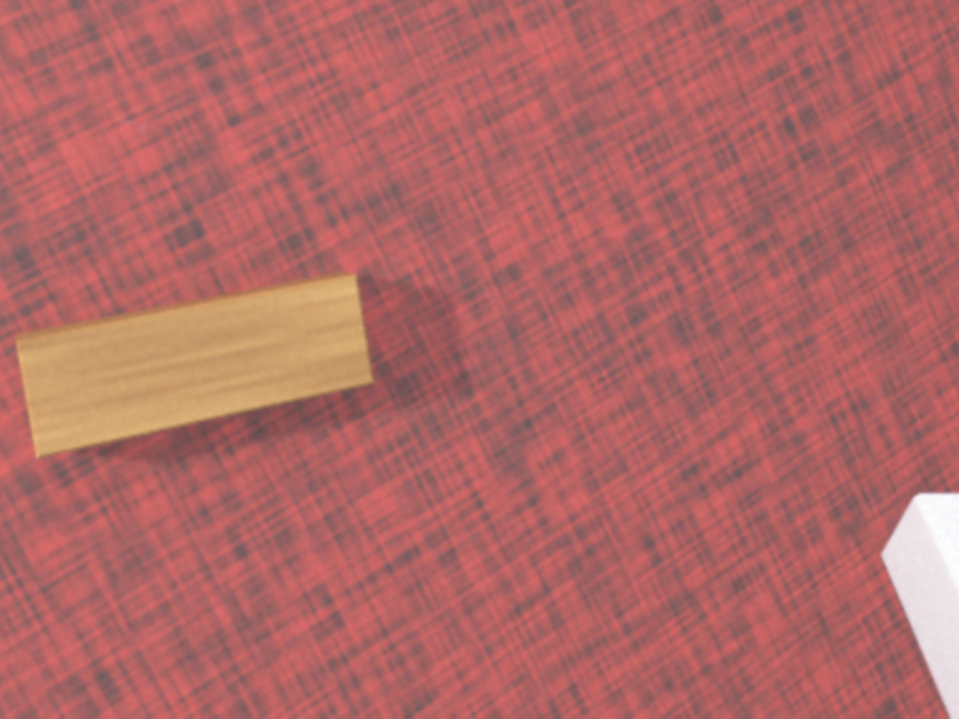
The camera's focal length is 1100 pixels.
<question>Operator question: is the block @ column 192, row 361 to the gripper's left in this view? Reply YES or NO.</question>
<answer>YES</answer>
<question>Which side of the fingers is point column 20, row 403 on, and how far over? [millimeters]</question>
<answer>72 millimeters to the left, roughly.</answer>
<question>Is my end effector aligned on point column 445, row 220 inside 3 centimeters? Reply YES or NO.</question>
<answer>NO</answer>
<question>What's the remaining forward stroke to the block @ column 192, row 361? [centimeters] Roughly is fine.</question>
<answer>Around 8 centimeters to go.</answer>
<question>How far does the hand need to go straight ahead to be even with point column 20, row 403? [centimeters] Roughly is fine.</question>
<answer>Roughly 8 centimeters ahead of the tips.</answer>
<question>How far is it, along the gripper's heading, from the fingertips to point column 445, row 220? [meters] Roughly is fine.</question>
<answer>I'd say 0.12 meters.</answer>
